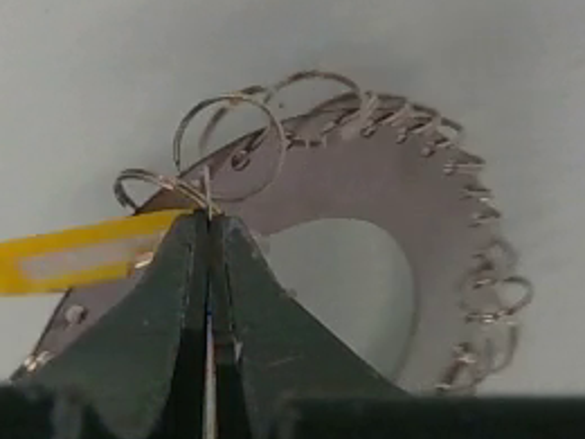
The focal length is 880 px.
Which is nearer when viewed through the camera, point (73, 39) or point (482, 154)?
point (73, 39)

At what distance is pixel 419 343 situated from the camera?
27.4 cm

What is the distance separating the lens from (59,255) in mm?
237

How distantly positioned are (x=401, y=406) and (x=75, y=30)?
0.773 feet

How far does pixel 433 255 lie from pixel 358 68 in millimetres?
60

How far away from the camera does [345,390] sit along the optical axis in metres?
0.079

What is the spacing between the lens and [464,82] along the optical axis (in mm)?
272

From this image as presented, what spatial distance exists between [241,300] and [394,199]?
16.4 centimetres

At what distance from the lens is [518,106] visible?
0.276 m

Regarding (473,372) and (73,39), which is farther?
(473,372)

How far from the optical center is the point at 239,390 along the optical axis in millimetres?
79

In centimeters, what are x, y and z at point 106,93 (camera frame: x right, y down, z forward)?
(-5.5, -3.7, 25.6)

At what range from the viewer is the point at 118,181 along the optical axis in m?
0.256

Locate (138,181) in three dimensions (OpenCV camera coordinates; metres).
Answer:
(-0.046, -0.011, 0.258)

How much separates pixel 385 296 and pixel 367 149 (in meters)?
0.047

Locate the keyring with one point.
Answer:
(399, 183)

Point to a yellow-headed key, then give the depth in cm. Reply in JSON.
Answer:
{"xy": [50, 255], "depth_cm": 23.9}

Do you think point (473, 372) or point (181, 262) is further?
point (473, 372)

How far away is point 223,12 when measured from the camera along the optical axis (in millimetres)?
258
